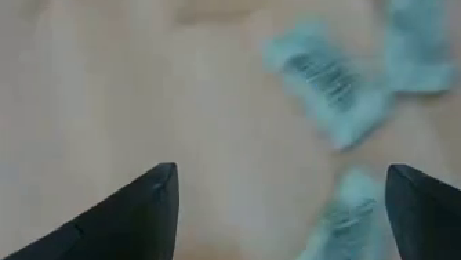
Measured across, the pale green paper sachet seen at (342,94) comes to 0.028 metres.
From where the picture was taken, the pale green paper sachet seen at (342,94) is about 0.184 metres away.
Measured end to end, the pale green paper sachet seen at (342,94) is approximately 0.054 metres.
